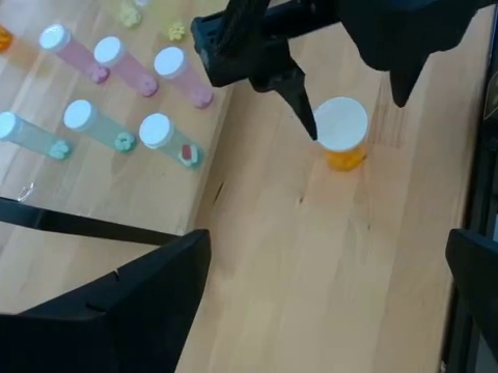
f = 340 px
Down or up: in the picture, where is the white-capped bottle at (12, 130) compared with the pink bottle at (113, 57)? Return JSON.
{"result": "down"}

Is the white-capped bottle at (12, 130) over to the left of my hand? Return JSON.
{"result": true}

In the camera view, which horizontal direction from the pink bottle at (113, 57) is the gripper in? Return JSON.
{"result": "right"}

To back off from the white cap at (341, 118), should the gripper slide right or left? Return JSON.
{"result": "left"}

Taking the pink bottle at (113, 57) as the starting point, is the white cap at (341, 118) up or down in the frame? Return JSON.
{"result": "down"}

